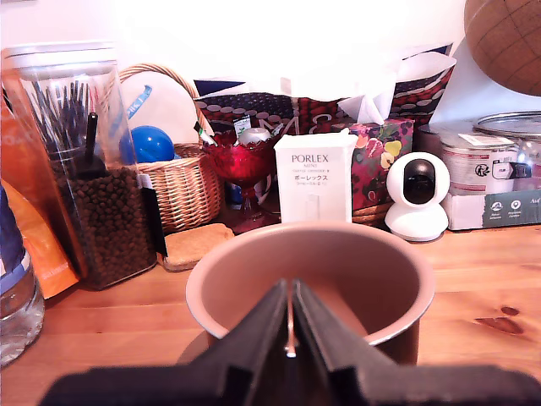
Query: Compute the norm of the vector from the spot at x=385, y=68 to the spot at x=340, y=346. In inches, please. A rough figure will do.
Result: 20 inches.
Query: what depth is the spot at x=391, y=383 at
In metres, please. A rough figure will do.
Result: 0.05 metres.
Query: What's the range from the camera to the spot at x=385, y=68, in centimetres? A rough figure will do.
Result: 52 centimetres.
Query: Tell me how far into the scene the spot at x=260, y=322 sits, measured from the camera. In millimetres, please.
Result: 99 millimetres.
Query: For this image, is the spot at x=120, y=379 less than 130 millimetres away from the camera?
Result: Yes.
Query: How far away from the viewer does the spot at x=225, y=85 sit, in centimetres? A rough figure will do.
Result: 54 centimetres.
